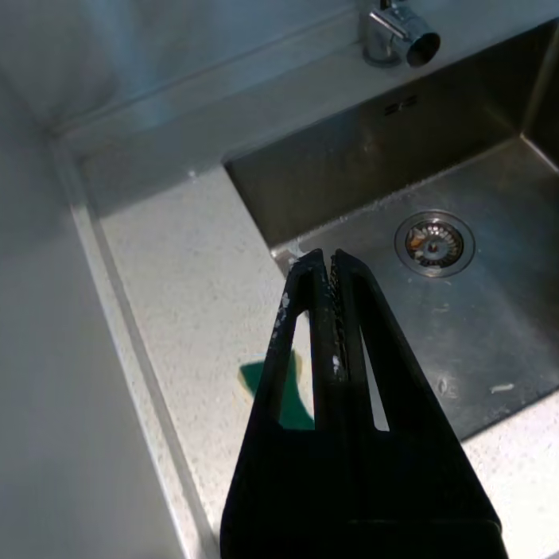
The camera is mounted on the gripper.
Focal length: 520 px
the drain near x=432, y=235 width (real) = 11.3 centimeters
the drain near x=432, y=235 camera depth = 76.9 centimeters
